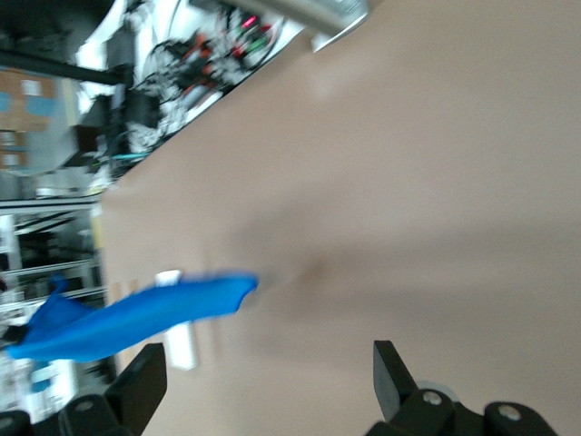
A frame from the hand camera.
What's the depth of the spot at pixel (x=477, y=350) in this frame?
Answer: About 37.8cm.
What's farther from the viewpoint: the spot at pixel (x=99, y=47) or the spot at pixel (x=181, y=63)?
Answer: The spot at pixel (x=99, y=47).
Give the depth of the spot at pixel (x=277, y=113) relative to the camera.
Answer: About 57.1cm.
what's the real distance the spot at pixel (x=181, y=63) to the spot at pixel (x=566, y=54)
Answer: About 66.0cm.
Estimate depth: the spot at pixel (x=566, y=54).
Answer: About 30.6cm.
